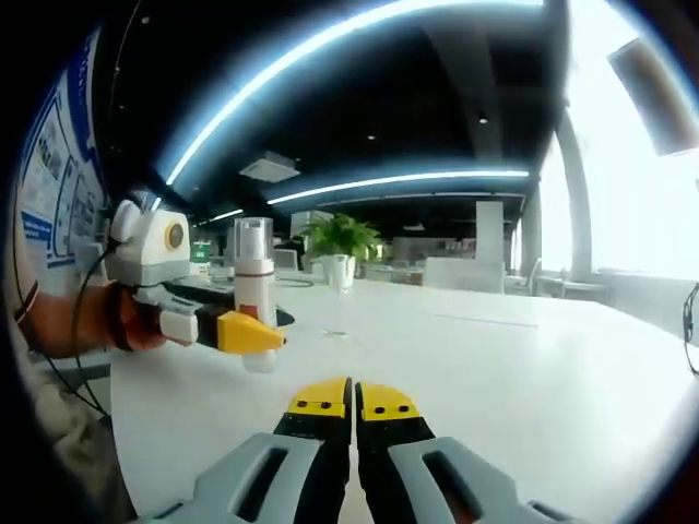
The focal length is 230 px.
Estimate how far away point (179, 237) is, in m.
0.168
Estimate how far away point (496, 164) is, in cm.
290.2
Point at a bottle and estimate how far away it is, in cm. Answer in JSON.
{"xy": [253, 281], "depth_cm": 15.7}
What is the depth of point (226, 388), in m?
0.159
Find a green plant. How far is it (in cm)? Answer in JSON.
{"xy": [339, 235], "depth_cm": 90.8}
